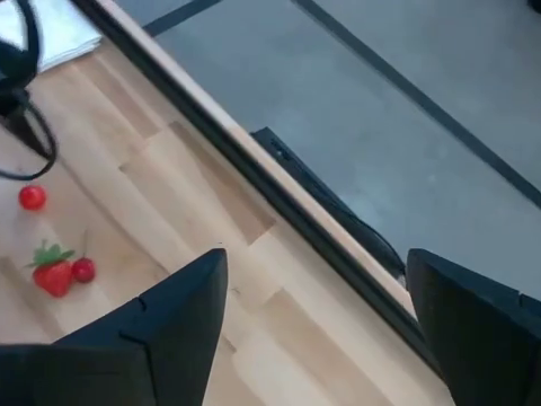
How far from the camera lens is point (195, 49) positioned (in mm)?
1559

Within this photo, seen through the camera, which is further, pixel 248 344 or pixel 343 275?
pixel 343 275

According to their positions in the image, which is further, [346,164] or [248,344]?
[346,164]

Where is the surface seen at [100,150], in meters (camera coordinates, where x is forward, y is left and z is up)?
(0.418, 0.187, 0.058)

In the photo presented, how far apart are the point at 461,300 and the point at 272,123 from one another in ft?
4.653

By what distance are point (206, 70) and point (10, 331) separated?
4.437 ft

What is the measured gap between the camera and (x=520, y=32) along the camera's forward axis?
1828 millimetres

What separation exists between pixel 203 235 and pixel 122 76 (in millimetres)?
228

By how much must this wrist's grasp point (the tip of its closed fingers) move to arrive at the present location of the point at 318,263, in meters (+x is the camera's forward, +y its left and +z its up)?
(0.284, -0.034, -0.047)

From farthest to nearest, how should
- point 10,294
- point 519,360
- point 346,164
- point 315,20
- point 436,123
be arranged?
point 315,20, point 436,123, point 346,164, point 10,294, point 519,360

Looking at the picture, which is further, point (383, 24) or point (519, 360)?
point (383, 24)

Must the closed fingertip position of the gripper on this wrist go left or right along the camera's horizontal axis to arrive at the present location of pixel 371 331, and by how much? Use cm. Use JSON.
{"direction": "right", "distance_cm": 8.6}

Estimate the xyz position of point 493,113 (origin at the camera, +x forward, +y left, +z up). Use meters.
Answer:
(1.603, -1.017, 0.410)

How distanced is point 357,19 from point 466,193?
0.969m

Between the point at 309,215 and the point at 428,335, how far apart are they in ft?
0.999

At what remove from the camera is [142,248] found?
0.381 meters

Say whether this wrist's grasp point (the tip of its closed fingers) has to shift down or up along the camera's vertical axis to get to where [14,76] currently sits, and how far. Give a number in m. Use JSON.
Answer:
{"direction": "up", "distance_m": 0.110}

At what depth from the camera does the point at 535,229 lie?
1.399 m

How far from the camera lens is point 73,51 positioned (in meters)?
0.452

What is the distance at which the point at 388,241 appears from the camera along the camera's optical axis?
4.303ft

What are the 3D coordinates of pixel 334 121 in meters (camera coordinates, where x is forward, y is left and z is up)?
(1.489, -0.262, 0.335)

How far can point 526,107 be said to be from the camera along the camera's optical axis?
1.641 metres

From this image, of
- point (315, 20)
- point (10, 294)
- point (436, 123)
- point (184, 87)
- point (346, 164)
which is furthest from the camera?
point (315, 20)

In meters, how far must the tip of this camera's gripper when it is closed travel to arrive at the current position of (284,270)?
0.283

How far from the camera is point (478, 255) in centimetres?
133.0

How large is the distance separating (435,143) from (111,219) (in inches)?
56.37

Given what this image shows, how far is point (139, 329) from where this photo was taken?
62 millimetres
